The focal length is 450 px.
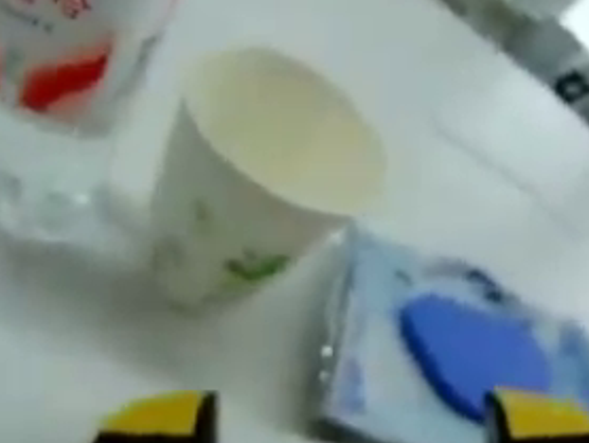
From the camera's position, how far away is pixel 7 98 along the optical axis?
100 mm

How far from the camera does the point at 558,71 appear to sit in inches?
88.89

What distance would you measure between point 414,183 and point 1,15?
0.921 ft

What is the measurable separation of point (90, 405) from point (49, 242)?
0.063 meters

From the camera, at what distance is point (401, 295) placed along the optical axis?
0.219m

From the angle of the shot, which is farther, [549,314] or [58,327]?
[549,314]

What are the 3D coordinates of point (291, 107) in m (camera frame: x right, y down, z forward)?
(-0.001, -0.037, 0.143)

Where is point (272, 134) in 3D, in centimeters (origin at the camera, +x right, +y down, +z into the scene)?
(-0.7, -2.5, 12.9)

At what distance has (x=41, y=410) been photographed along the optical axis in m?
0.117

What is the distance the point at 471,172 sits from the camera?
38.1 centimetres

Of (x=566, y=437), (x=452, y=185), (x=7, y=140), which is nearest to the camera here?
(x=566, y=437)

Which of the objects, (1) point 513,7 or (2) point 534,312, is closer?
(2) point 534,312

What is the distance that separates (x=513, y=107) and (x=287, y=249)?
643 mm

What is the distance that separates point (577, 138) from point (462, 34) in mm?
342

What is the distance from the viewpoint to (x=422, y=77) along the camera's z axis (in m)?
0.473

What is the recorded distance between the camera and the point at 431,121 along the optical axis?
404 millimetres

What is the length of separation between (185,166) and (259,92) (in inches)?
1.42

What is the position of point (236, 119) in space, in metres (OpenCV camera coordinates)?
(-0.016, -0.028, 0.122)

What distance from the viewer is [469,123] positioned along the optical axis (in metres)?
0.462

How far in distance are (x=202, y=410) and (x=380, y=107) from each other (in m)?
0.314

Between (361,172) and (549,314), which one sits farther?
(549,314)

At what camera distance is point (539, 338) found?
25.8 centimetres

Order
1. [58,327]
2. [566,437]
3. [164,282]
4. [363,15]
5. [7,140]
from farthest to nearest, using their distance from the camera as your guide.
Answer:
[363,15] → [164,282] → [58,327] → [7,140] → [566,437]
